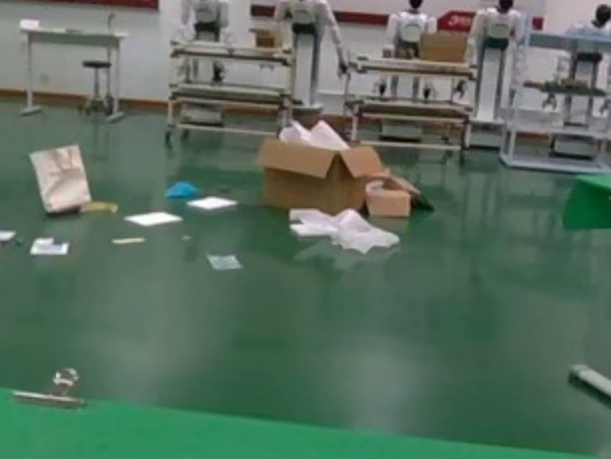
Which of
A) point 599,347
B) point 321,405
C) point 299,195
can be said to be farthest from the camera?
point 299,195

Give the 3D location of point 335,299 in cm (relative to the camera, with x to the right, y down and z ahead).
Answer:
(12.9, 29.8, 338.0)

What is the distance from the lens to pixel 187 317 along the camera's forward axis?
3110 mm

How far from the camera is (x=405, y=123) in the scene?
639.3 centimetres

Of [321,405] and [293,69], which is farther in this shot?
[293,69]

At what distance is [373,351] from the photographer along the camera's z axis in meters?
2.904

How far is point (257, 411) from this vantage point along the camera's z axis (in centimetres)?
245.4

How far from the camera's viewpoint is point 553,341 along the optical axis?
9.965 feet

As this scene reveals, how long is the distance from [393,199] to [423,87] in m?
2.231

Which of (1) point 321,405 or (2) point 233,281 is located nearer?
(1) point 321,405

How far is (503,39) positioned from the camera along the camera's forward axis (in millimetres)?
6287

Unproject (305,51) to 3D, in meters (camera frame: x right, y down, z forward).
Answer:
(0.001, -1.587, 6.936)

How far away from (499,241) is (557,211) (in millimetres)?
782

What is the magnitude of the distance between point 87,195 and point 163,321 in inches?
64.09

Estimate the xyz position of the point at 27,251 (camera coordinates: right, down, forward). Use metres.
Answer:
(-1.302, 0.101, 3.687)

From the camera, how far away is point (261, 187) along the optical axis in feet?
16.754

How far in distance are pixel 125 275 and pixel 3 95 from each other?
4914 mm

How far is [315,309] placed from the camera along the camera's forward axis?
3250 mm

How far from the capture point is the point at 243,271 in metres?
3.645

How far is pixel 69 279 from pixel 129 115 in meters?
4.261

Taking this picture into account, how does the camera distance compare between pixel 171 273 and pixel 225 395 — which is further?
pixel 171 273

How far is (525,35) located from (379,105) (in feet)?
4.268

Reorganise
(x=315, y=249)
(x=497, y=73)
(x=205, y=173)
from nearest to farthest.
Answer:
1. (x=315, y=249)
2. (x=205, y=173)
3. (x=497, y=73)
